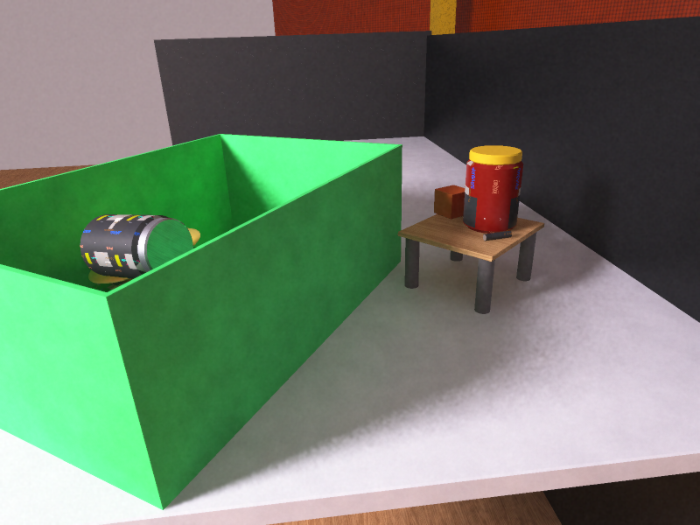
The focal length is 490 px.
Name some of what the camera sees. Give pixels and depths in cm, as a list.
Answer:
- jar (132,243): 57.3 cm
- block (449,201): 83.2 cm
- battery (497,235): 74.3 cm

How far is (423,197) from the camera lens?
130.5cm

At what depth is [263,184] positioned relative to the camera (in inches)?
39.38

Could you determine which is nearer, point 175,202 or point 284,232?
point 284,232

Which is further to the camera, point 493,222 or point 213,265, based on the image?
point 493,222

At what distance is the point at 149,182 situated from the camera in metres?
0.86

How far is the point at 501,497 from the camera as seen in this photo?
122.9 centimetres

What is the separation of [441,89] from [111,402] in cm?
170.5

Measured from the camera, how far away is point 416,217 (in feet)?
3.80

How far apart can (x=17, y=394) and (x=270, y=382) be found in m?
0.26

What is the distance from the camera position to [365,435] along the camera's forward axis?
1.710ft

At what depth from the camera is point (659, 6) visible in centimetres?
231.2

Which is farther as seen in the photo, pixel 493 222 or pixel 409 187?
pixel 409 187

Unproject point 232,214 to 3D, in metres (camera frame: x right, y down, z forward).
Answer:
(-0.258, -0.105, 1.071)

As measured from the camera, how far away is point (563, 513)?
44.92 inches

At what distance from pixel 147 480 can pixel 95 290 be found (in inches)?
7.40

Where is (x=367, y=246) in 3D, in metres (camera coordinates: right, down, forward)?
(0.027, -0.026, 0.772)

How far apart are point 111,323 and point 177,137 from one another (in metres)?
1.83
